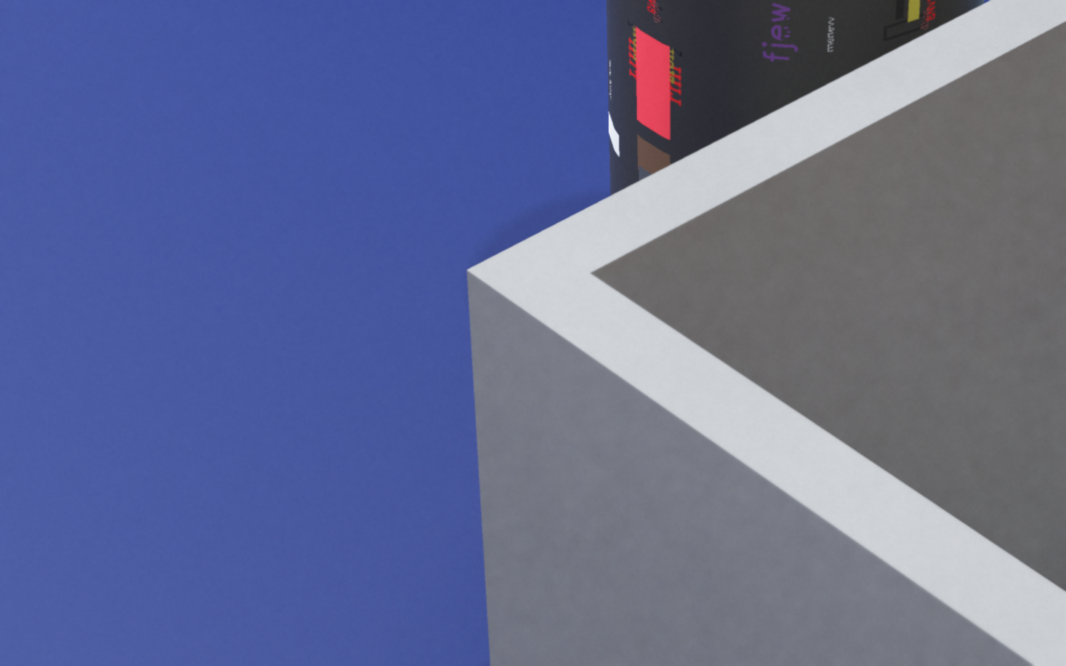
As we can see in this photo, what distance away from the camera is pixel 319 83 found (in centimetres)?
61.7

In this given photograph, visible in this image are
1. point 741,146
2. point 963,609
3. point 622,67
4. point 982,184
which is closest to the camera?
point 963,609

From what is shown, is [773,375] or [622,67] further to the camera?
[622,67]

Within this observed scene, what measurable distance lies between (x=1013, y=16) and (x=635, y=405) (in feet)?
0.322

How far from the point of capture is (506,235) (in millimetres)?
571

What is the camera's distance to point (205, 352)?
1.783 ft

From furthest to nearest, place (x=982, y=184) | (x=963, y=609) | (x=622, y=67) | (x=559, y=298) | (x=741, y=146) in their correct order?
(x=622, y=67) → (x=982, y=184) → (x=741, y=146) → (x=559, y=298) → (x=963, y=609)

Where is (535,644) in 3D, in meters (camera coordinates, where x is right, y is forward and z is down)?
(0.000, 0.387, 0.042)

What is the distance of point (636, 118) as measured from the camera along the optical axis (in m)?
0.459

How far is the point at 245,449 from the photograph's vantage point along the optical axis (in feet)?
1.707

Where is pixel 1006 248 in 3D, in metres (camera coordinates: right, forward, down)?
(0.069, 0.418, -0.012)

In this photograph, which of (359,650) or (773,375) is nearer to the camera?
(773,375)

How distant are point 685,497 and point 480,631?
0.478ft

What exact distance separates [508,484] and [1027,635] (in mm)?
91

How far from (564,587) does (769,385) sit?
0.044m

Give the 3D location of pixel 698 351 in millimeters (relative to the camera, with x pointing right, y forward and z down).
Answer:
(20, 344, 2)

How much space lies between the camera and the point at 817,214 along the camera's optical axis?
0.383 metres

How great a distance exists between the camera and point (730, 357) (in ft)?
1.264

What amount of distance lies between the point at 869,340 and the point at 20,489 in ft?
0.586

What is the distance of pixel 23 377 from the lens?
53.9 centimetres

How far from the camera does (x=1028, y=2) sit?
0.405 m

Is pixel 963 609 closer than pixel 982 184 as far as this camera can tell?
Yes

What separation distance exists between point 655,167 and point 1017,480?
7.6 cm
